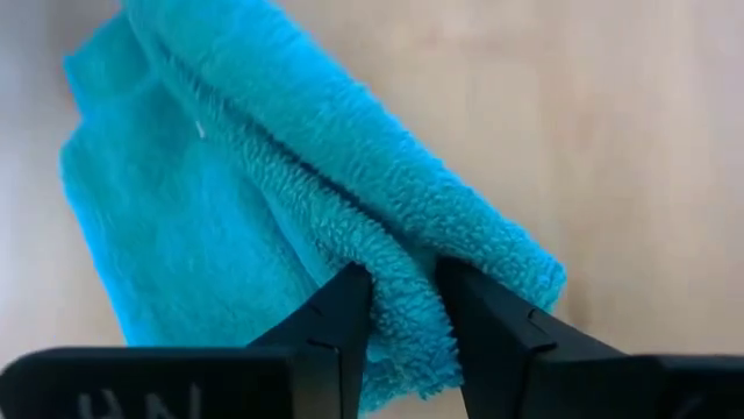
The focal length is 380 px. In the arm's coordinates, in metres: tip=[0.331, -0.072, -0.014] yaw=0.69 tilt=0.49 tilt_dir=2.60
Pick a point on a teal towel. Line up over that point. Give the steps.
Teal towel: pixel (400, 279)
Where the gripper would land: (409, 279)
Error right in the picture ≈ -0.001 m
Error up in the picture ≈ 0.001 m
Picture right, in the arm's axes = (cos(yaw), sin(yaw)) = (cos(0.69), sin(0.69)) = (0.771, 0.637)
Picture up, in the arm's axes = (-sin(yaw), cos(yaw)) = (-0.637, 0.771)
Move = error right · picture right + error up · picture up = -0.001 · (0.771, 0.637) + 0.001 · (-0.637, 0.771) = (-0.001, 0.000) m
Target = tip + move = (0.331, -0.072) + (-0.001, 0.000) = (0.330, -0.072) m
Length of the move = √((-0.001)² + 0.000²) = 0.001 m
Lined up before moving (within 0.02 m)? 0.001 < 0.02, so yes
